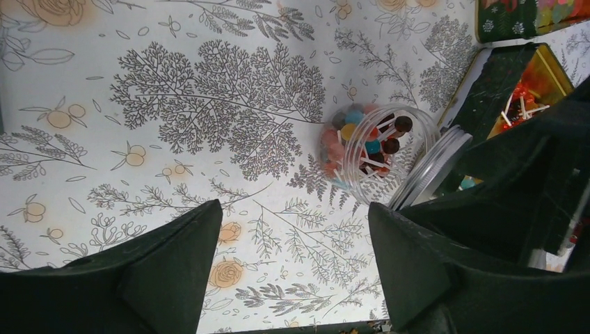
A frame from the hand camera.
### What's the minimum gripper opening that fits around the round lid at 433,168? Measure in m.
0.019 metres.

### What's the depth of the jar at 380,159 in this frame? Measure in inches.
10.2 inches.

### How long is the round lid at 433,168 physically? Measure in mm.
65 millimetres.

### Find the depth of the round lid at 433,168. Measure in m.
0.189 metres.

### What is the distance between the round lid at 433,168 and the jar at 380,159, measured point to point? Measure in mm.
71 millimetres.

